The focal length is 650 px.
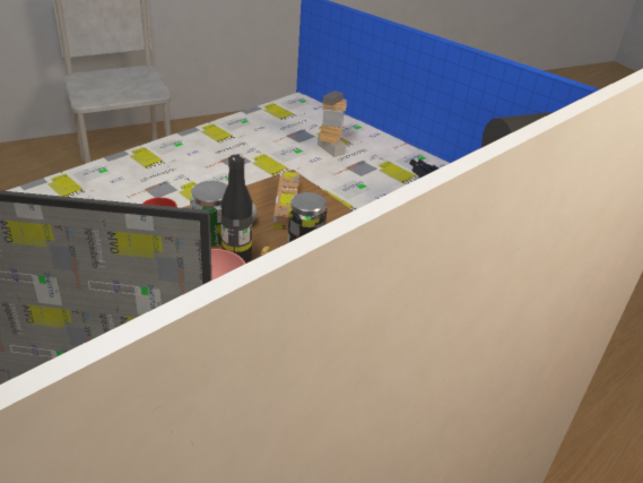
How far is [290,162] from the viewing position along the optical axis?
1650mm

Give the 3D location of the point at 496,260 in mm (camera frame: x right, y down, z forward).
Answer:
(221, 25, 856)

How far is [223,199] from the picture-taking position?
1.215 m

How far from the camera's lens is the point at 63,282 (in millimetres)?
713

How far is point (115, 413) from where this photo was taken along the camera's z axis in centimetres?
47.1

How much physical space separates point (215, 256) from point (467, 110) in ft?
2.408

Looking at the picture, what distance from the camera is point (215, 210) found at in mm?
1284

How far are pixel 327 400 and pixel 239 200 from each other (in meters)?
0.575

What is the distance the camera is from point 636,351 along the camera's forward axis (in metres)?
2.427

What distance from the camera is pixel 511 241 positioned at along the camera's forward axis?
86.0 cm

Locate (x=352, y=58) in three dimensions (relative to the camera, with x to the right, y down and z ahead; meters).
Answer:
(0.081, -0.501, 1.802)

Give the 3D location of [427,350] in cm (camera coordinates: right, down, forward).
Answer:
(13.3, 13.7, 83.9)

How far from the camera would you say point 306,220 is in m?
1.287

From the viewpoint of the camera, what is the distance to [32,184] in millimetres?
1483
